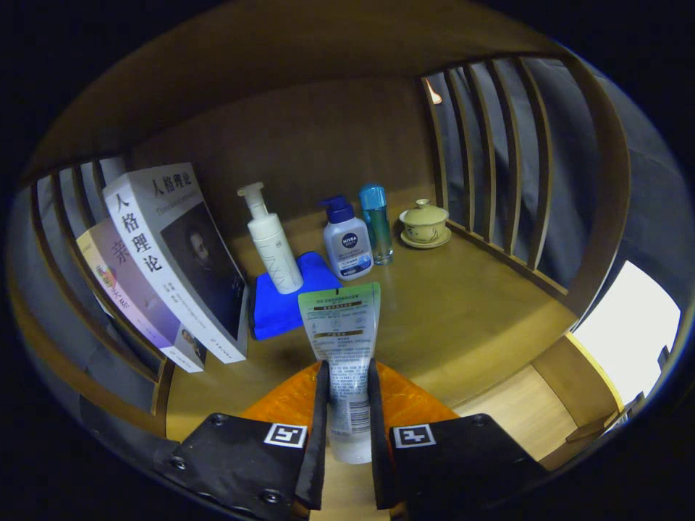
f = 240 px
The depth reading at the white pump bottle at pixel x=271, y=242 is 283 millimeters.
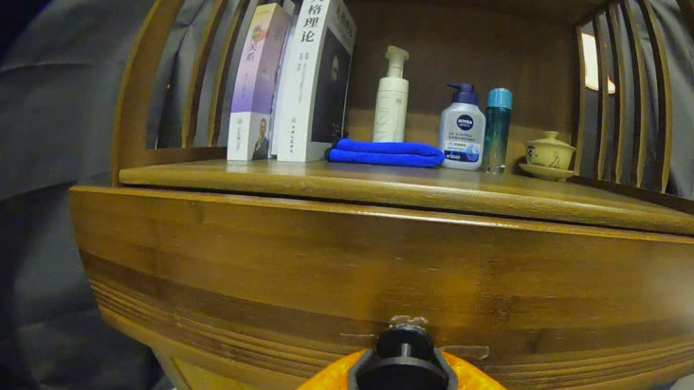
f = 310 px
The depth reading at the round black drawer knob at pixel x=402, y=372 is 96 millimeters.
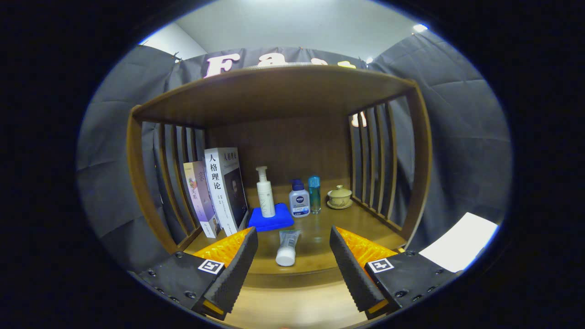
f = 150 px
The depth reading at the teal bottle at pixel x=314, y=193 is 444 millimeters.
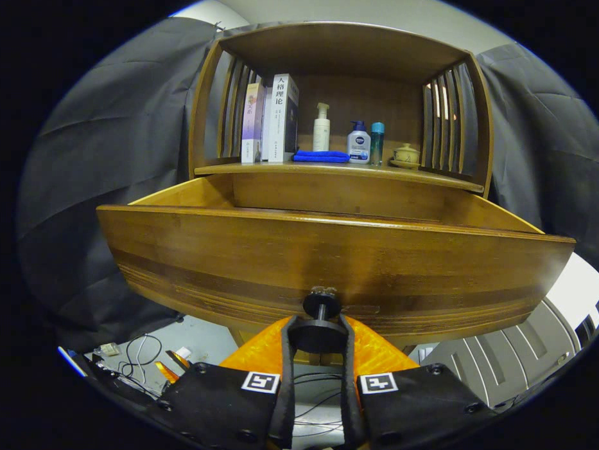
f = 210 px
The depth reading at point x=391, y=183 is 393 millimeters.
